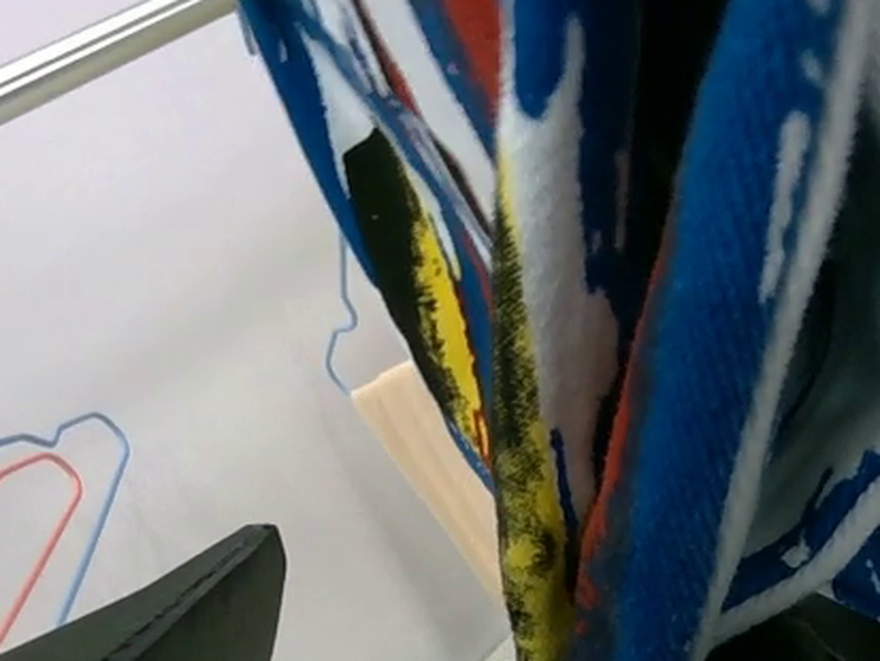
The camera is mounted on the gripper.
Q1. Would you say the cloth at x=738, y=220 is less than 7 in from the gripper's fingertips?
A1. yes

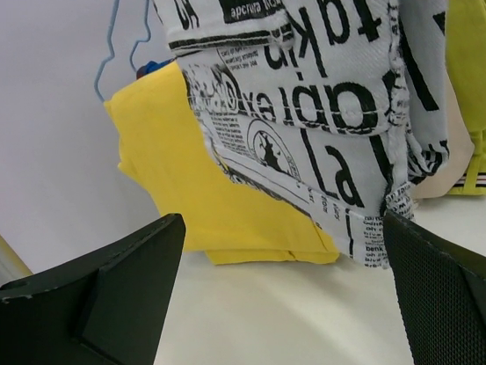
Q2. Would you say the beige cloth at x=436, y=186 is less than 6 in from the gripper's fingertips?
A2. no

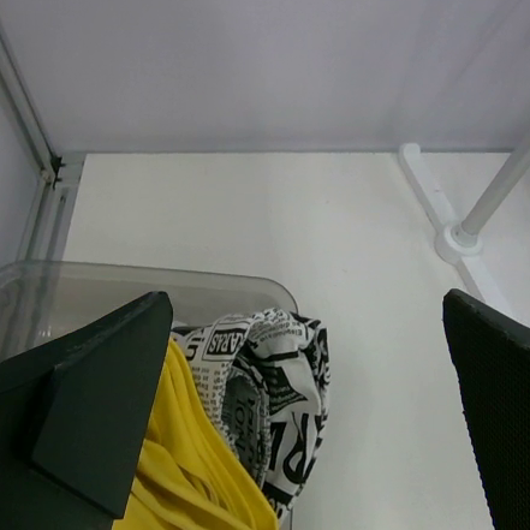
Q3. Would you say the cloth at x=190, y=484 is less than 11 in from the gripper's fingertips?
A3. yes

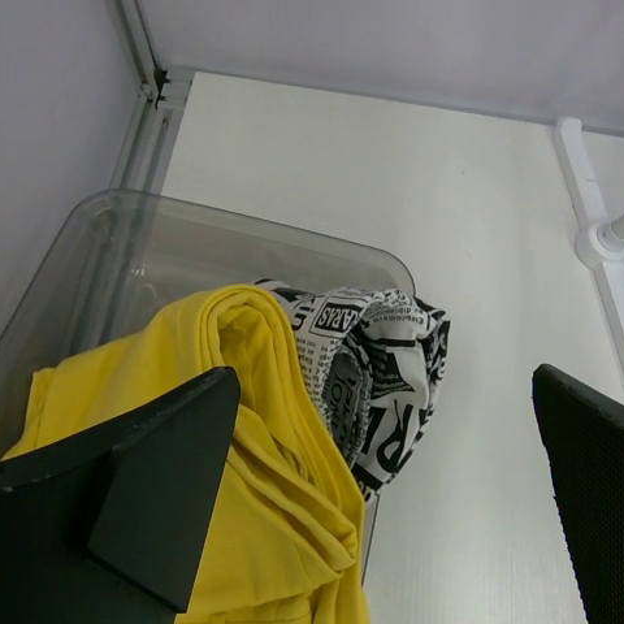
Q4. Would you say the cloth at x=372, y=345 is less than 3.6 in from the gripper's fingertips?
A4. no

